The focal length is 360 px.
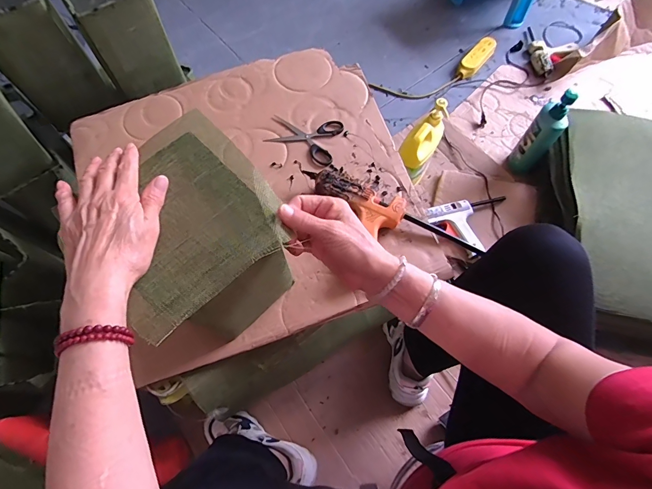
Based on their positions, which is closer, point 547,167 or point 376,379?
point 376,379

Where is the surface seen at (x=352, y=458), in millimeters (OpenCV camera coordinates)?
(57, 464, 755)

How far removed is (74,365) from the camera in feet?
0.835

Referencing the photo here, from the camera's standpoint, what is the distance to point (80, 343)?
25.7cm

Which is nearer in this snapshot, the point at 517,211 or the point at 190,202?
the point at 190,202

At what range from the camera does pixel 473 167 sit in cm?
105.0

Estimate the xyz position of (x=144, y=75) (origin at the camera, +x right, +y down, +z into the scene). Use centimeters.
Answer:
(-38.3, -35.4, 75.0)

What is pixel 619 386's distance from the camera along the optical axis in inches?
11.01

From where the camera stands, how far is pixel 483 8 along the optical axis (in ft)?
4.480

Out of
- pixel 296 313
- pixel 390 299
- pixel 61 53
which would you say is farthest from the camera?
pixel 61 53

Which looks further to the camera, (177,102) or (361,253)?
(177,102)

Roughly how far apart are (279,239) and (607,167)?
0.948m

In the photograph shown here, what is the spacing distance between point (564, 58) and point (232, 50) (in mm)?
1111

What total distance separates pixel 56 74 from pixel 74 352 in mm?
722

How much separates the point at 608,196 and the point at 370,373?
2.258 feet

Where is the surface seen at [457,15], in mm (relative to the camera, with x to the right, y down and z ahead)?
(482, -842, 1353)

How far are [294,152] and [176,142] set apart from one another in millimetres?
320

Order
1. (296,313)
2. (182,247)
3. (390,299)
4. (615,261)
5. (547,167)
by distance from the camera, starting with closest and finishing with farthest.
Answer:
(182,247), (390,299), (296,313), (615,261), (547,167)

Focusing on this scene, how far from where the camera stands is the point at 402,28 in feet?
4.284

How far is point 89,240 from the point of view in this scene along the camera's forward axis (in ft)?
0.980

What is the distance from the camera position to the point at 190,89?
736 millimetres

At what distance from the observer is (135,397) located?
0.282 m

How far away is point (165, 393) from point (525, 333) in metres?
0.500
